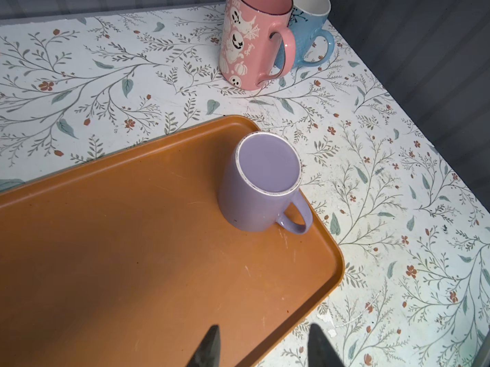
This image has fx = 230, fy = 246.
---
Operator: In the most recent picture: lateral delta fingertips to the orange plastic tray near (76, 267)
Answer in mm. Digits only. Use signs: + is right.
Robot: -184
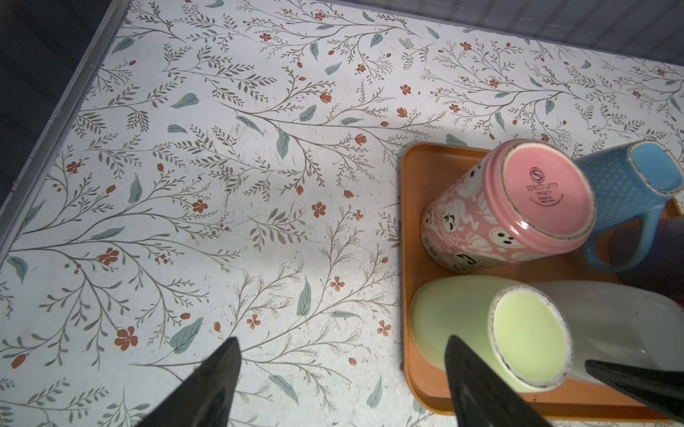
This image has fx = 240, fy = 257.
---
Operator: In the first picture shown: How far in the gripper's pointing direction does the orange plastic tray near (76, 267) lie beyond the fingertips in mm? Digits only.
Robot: 121
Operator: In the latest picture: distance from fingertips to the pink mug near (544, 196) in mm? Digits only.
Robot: 180
